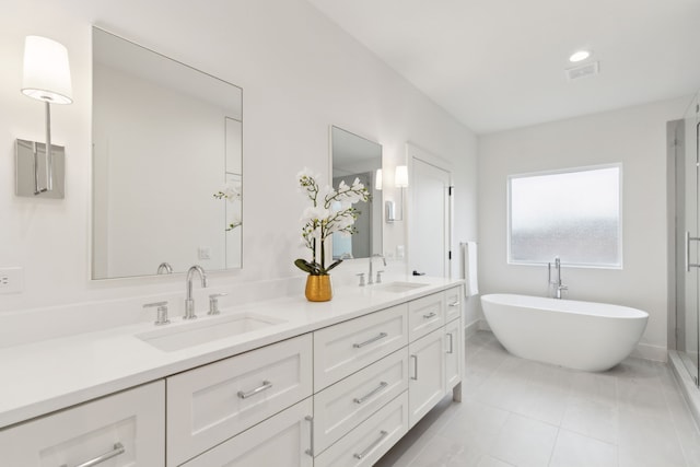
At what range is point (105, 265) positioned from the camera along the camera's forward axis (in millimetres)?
1226

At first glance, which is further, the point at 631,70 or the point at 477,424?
the point at 631,70

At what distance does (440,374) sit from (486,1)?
2383 mm

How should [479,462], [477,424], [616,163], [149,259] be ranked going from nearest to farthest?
[149,259] → [479,462] → [477,424] → [616,163]

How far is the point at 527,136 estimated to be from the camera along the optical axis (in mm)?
4258

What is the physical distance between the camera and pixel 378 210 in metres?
2.68

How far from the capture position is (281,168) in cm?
189

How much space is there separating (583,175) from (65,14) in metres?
4.68

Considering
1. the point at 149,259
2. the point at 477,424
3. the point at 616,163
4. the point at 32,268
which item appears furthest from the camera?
the point at 616,163

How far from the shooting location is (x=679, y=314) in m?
3.26

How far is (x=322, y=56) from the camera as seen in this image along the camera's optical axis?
7.13 feet

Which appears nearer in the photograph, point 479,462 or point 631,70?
point 479,462

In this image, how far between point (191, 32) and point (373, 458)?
214 cm

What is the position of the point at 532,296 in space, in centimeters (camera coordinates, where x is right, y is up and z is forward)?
(222, -77, 407)

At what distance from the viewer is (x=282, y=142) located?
190 cm

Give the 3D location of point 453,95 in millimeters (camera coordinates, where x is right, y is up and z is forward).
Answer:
(1048, 1397, 3387)

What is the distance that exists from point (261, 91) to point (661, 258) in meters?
4.17

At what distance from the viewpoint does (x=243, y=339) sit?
1.05 meters

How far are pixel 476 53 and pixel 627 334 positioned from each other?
8.86 ft

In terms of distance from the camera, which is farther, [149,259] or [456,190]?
[456,190]

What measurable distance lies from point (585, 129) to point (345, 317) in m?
4.01

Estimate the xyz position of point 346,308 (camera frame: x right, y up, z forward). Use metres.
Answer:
(-0.02, -0.34, 1.52)

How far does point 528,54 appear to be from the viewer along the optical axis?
2.62m
